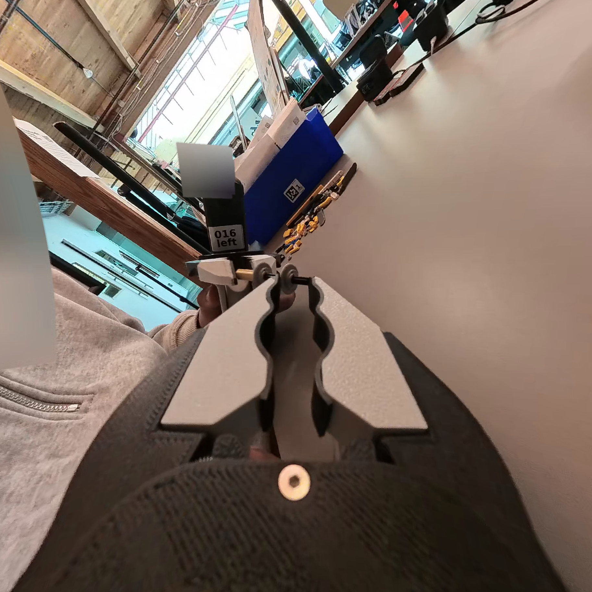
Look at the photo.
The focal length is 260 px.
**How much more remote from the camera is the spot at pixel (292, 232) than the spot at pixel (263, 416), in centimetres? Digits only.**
42.8

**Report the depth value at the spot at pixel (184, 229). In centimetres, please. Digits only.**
165.3

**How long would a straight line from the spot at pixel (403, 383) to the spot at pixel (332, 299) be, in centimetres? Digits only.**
4.7

